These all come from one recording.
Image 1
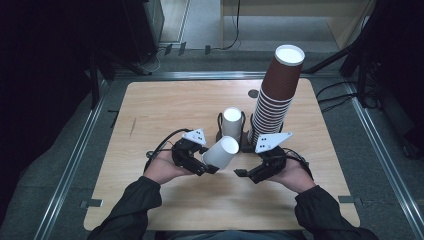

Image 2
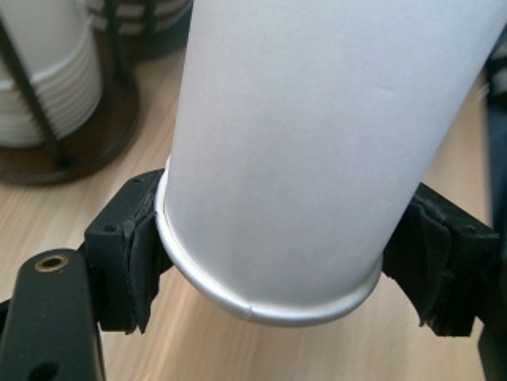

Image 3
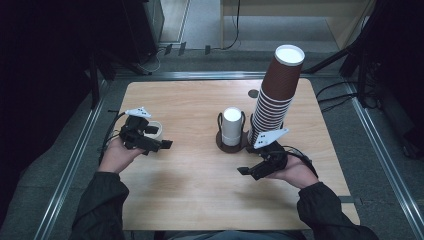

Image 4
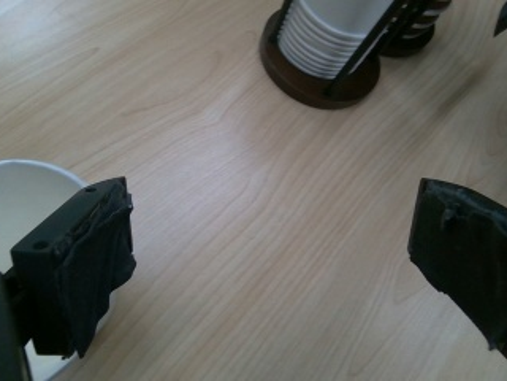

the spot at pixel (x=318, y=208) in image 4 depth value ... 249 millimeters
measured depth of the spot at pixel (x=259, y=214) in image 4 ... 236 millimeters
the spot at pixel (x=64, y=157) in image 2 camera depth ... 169 millimeters
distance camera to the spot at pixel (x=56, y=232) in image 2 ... 171 millimeters
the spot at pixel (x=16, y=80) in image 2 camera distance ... 115 millimeters
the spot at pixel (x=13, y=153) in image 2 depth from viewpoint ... 171 millimeters
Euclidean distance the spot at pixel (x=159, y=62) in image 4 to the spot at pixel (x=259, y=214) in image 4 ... 142 millimeters
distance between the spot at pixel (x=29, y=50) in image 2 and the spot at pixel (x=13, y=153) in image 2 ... 64 millimeters
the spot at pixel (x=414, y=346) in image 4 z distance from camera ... 229 millimeters
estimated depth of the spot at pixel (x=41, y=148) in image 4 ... 215 millimeters
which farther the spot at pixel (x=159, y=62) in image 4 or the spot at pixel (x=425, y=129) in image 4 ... the spot at pixel (x=425, y=129) in image 4
